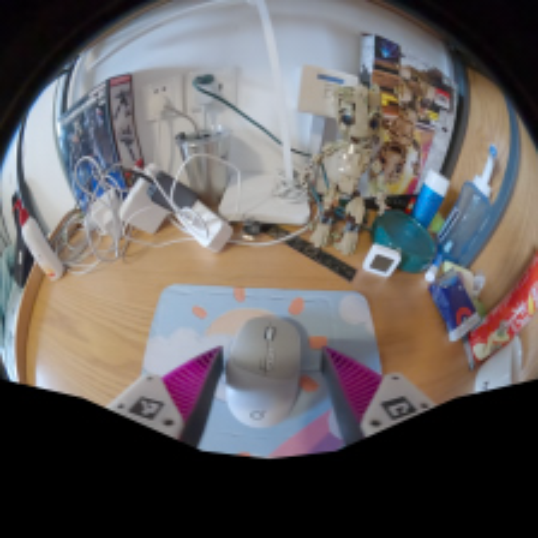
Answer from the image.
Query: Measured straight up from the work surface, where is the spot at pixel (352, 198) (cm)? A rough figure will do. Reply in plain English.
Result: Measured up from the work surface, the spot at pixel (352, 198) is at 7 centimetres.
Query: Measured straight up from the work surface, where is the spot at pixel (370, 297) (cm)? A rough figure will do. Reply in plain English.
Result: Measured up from the work surface, the spot at pixel (370, 297) is at 0 centimetres.
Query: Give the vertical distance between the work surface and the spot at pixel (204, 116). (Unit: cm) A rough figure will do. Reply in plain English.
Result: The spot at pixel (204, 116) is 16 centimetres above the work surface.
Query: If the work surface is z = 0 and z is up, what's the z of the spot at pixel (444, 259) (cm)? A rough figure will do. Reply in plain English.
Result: Measured up from the work surface, the spot at pixel (444, 259) is at 2 centimetres.
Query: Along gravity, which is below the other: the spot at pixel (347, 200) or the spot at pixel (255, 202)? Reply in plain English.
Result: Of the spot at pixel (347, 200) and the spot at pixel (255, 202), the spot at pixel (255, 202) is lower.
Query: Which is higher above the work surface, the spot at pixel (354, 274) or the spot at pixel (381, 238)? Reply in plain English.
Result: Of the spot at pixel (354, 274) and the spot at pixel (381, 238), the spot at pixel (381, 238) is higher.
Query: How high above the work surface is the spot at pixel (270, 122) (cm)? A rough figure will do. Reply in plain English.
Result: Measured up from the work surface, the spot at pixel (270, 122) is at 14 centimetres.
